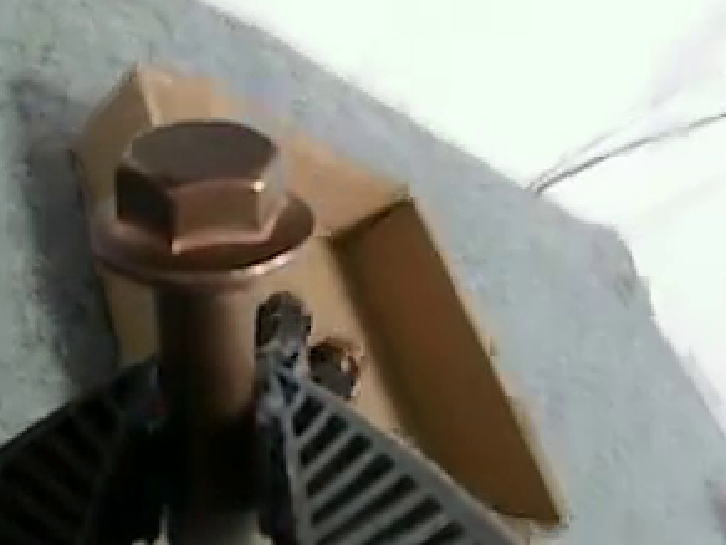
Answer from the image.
Input: If you measured straight from the surface at (677, 242) to the copper bolt at (205, 207) with a ruler, what would you get?
Output: about 799 mm
Input: How much distance separates the camera from the copper bolt at (205, 207)?
Output: about 105 mm
Input: Measure how far the surface at (697, 528) and the surface at (90, 513) are from each other.
Output: about 539 mm
